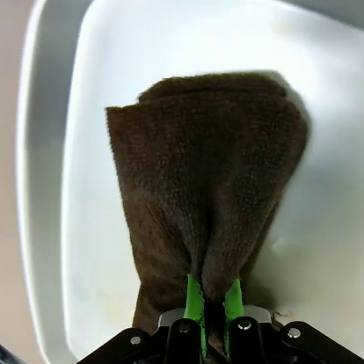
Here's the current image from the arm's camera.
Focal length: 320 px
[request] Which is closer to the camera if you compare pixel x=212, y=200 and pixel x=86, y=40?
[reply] Pixel x=212, y=200
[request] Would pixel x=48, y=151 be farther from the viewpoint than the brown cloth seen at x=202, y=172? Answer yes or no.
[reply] Yes
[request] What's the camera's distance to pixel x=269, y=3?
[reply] About 0.118 m
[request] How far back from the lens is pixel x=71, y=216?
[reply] About 0.201 m
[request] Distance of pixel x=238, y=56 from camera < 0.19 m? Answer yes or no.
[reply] Yes
